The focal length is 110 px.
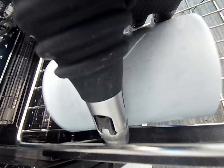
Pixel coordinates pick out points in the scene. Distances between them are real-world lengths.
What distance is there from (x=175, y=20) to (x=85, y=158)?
11.3 cm

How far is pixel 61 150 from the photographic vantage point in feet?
0.254

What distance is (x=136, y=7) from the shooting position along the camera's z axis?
63 mm

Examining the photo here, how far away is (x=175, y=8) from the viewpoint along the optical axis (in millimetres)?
82

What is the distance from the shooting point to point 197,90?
0.068 meters

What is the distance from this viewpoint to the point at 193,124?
4.48 inches

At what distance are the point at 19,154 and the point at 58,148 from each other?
6.4 centimetres

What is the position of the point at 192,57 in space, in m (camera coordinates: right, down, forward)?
(0.046, -0.015, 0.064)

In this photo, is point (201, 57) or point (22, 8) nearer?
point (22, 8)

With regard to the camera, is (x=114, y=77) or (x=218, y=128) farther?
(x=218, y=128)

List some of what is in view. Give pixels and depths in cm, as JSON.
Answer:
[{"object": "pale cylindrical cup", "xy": [169, 68], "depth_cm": 6.4}]

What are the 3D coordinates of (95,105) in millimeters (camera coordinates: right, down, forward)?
(-9, 12, 61)

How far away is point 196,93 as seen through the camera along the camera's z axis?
0.068m

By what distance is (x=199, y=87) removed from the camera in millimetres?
67

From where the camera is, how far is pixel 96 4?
0.041 meters

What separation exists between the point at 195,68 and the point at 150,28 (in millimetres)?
39

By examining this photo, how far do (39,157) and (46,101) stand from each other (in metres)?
0.053

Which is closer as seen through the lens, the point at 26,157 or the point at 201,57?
the point at 201,57
